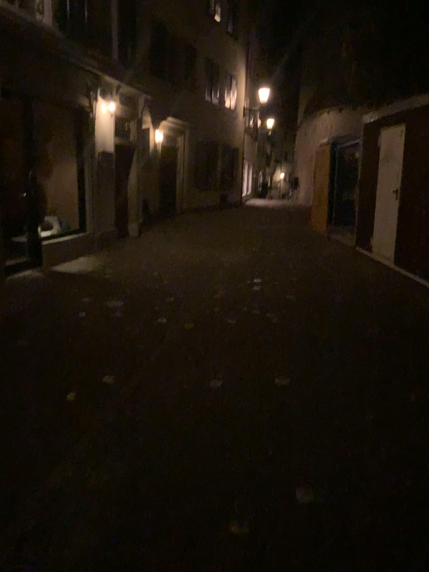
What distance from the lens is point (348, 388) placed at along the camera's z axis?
3.17 meters

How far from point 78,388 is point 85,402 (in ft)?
0.60

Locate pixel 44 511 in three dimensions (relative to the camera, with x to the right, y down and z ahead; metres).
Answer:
(-0.74, 1.01, 2.08)

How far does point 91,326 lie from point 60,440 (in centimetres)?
174

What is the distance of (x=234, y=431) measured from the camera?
267 cm

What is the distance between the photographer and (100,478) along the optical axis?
229 centimetres

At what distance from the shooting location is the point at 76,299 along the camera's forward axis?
4.92 meters

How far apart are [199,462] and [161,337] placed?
1802 millimetres

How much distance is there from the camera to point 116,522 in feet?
6.59

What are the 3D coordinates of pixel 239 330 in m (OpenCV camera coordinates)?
(0.23, 0.46, 4.30)

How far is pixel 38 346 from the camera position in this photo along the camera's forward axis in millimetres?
3719

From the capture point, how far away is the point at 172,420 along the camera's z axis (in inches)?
110

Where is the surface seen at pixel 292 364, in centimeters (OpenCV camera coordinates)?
(59, 63, 357)

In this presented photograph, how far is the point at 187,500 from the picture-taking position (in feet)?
7.05

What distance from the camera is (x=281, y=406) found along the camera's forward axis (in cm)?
294

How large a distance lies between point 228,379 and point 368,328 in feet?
5.51
